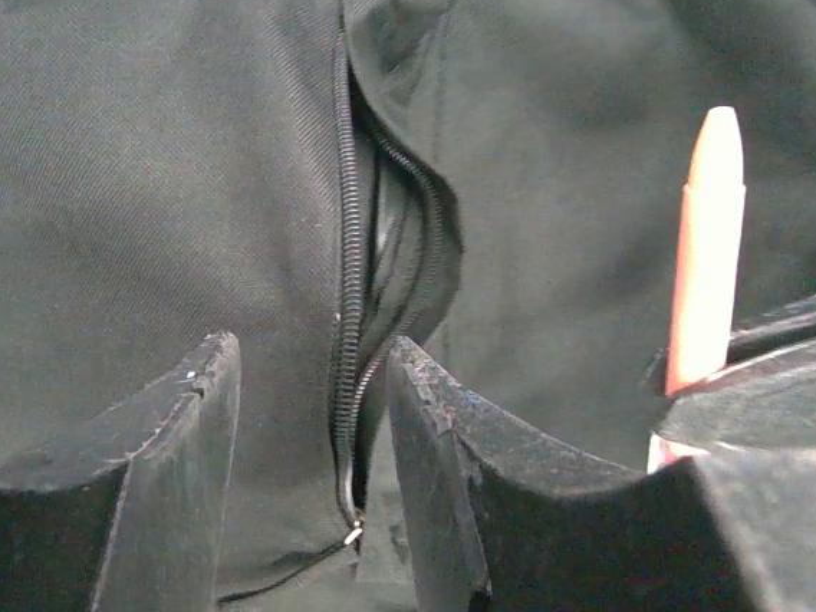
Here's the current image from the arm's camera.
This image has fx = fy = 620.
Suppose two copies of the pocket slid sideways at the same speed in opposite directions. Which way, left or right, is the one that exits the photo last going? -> right
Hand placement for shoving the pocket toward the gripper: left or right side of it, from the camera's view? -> left
